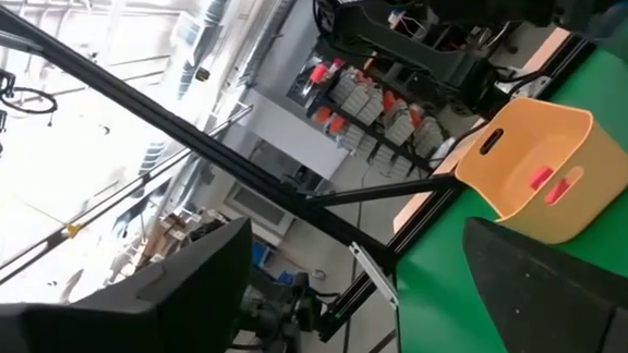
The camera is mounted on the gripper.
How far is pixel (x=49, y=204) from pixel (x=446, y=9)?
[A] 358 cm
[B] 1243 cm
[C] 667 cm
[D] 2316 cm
[A] 358 cm
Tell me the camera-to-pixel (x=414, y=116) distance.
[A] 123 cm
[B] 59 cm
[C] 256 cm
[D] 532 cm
[C] 256 cm
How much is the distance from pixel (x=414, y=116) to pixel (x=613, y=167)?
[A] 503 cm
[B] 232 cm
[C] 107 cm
[B] 232 cm
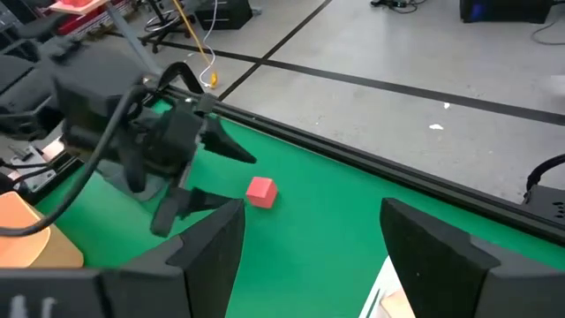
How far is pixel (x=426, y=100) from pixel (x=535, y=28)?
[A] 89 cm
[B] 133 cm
[A] 89 cm
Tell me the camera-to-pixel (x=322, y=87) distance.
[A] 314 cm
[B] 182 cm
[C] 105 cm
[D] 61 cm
[B] 182 cm
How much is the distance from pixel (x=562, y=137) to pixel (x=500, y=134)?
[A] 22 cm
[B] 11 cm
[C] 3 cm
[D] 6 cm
[A] 22 cm
